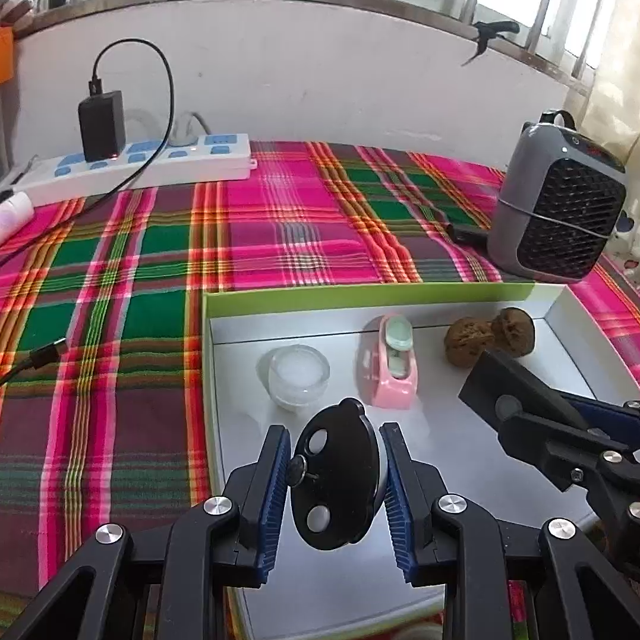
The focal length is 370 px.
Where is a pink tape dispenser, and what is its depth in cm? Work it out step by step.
Pixel: (388, 366)
Edges: (373, 361), (416, 362)
Span in pixels = √((416 − 373)² + (362 − 361)²) = 43 px
Actual span ≈ 2.1 cm
Distance = focal length × actual span / span in pixels = 370 × 2.1 / 43 = 18.1 cm
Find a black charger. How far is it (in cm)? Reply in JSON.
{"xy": [102, 126], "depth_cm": 24.9}
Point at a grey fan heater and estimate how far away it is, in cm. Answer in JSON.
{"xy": [559, 205], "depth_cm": 22.2}
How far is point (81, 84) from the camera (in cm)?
30.6
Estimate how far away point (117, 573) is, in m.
0.053
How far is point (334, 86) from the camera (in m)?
0.420
